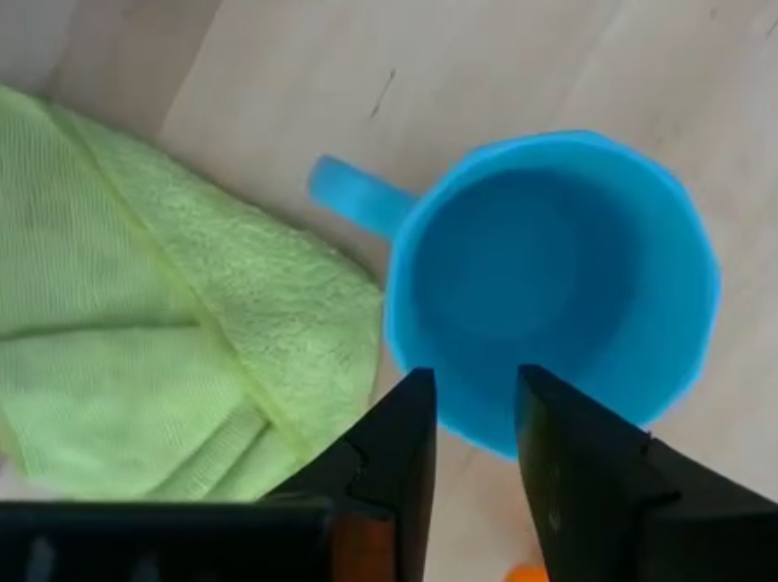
Ignoring sideways offset, the green cloth at (147, 342) is ahead of the fingertips along the approach axis by 10.3 centimeters.
